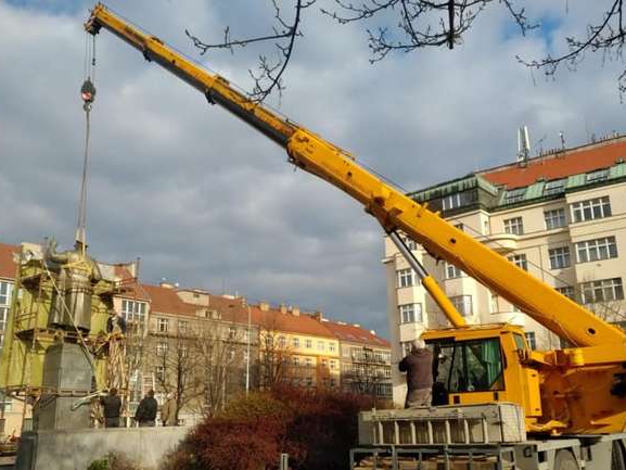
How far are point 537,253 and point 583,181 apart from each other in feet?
17.9

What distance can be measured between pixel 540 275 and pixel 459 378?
30.6 meters

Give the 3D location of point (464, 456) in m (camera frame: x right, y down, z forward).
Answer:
(2.22, 3.23, 9.05)

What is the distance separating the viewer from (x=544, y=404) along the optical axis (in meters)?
11.7

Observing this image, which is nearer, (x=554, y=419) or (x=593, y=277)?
(x=554, y=419)

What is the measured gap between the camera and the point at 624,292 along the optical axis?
35502 millimetres

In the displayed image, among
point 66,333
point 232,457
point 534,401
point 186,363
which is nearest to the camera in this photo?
point 534,401

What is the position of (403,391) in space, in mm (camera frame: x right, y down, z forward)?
(6171, 10693, 42556)

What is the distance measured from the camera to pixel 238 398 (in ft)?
54.4

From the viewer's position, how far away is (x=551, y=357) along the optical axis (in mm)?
11357

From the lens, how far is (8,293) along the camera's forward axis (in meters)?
59.0

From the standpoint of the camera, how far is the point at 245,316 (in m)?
78.9

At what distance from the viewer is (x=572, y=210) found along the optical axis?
38814mm

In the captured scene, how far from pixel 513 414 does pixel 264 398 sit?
834 cm

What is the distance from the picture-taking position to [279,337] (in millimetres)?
71307

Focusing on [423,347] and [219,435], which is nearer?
[423,347]

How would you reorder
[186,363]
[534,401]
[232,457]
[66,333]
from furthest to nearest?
[186,363], [66,333], [232,457], [534,401]

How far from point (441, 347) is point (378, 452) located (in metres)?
2.47

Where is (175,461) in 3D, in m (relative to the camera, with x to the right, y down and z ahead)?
(-3.55, 5.86, 16.28)

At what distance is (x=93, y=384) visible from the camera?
59.4ft

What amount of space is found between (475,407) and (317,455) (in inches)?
274

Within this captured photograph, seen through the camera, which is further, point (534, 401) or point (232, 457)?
point (232, 457)

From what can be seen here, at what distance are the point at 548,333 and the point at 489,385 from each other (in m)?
25.7
